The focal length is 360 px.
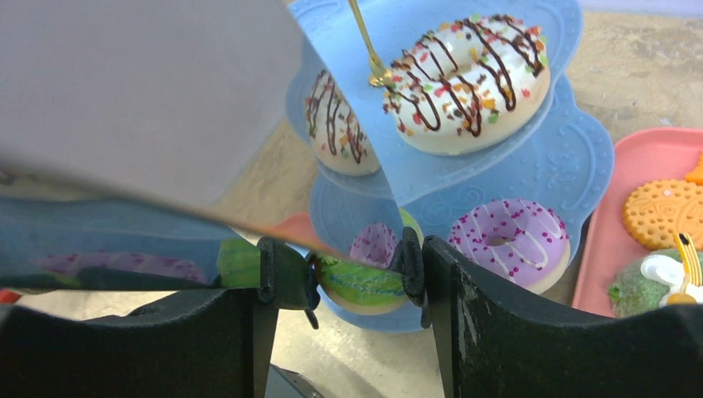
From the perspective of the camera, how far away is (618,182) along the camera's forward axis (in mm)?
230

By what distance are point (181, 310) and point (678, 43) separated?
377mm

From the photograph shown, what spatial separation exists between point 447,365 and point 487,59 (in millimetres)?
115

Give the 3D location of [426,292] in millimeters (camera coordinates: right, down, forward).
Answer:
(26, 33, 139)

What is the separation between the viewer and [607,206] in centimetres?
22.5

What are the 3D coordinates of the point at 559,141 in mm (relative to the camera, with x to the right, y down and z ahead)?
(143, -45, 254)

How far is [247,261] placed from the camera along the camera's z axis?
95mm

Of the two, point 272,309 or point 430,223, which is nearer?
point 272,309

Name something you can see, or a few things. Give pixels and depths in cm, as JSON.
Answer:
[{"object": "purple donut", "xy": [507, 239], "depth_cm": 19.8}, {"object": "glossy green cake", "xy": [365, 286], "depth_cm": 12.6}]

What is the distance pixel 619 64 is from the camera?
0.926ft

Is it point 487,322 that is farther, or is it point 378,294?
point 378,294

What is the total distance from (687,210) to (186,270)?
25.5cm

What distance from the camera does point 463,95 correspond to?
140 millimetres

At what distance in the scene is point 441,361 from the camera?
12.0 centimetres

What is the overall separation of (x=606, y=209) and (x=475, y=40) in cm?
14.7

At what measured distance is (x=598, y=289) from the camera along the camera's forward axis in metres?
0.203

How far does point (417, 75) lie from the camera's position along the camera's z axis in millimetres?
157

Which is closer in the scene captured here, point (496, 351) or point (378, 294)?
point (496, 351)
